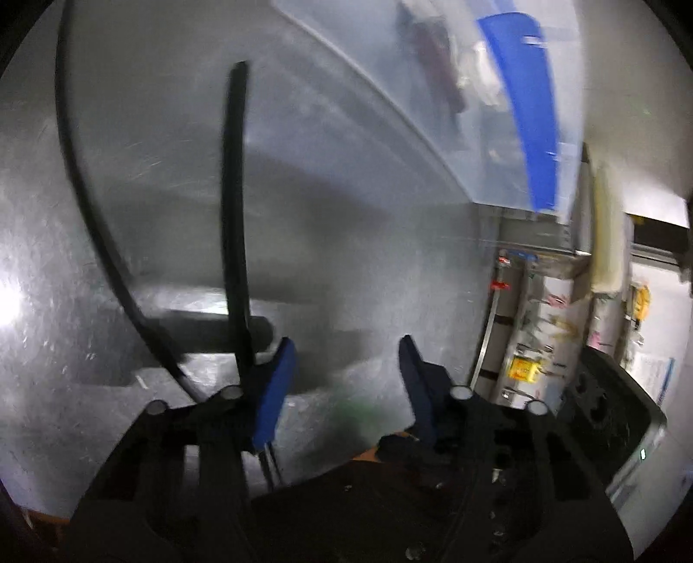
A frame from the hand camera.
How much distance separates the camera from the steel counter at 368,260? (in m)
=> That's 0.187 m.
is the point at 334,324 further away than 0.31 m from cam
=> Nope
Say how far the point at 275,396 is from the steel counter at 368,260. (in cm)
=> They're about 12.0 cm apart.
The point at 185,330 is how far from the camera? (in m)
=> The point at 185,330 sits about 0.101 m away.
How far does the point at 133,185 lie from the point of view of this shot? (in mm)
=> The camera is 74 mm from the point at 133,185.
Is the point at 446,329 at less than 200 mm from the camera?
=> Nope
